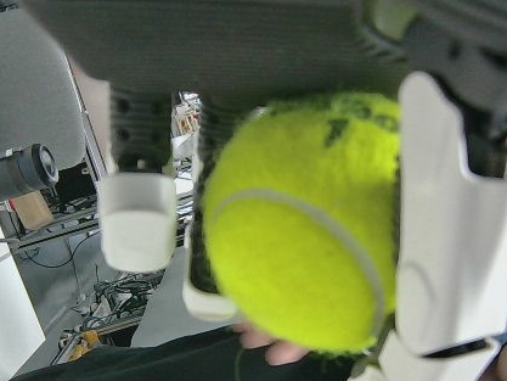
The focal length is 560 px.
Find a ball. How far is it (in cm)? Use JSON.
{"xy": [299, 200], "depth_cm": 9.6}
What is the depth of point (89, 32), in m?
0.087
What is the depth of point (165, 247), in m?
0.144
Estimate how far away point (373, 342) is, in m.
0.109
